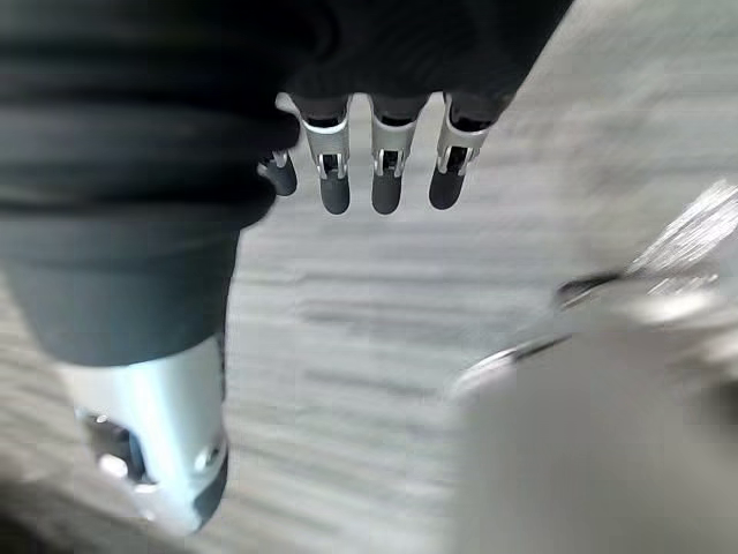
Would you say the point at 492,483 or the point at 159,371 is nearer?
the point at 159,371

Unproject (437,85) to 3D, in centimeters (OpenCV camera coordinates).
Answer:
(1.7, -4.4, 7.4)

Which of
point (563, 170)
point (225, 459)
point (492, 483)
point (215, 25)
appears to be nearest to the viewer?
point (215, 25)

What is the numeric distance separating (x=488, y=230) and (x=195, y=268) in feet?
1.638

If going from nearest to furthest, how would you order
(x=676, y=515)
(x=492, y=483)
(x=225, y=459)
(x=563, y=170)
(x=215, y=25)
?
1. (x=215, y=25)
2. (x=225, y=459)
3. (x=676, y=515)
4. (x=492, y=483)
5. (x=563, y=170)

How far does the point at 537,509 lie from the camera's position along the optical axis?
0.530ft

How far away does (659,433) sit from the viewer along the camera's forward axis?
6.77 inches

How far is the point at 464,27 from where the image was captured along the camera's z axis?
0.201 feet

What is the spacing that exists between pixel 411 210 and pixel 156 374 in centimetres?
51.5

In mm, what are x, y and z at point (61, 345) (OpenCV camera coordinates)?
(-52, 10, 60)

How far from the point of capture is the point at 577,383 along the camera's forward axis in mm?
224

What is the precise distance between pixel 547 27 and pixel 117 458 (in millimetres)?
121

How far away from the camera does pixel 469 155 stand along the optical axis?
142 mm

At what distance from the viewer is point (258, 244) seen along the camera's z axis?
0.679m

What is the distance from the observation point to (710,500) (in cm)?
13.4

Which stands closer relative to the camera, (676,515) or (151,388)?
(151,388)

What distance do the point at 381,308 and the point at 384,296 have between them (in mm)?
24

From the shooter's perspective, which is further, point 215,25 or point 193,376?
point 193,376

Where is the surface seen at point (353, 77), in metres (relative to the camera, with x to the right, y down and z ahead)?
(-0.001, -0.042, 0.069)

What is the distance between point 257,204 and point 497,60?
5.6cm

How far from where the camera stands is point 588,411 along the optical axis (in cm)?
20.0

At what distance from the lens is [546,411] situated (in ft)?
0.696
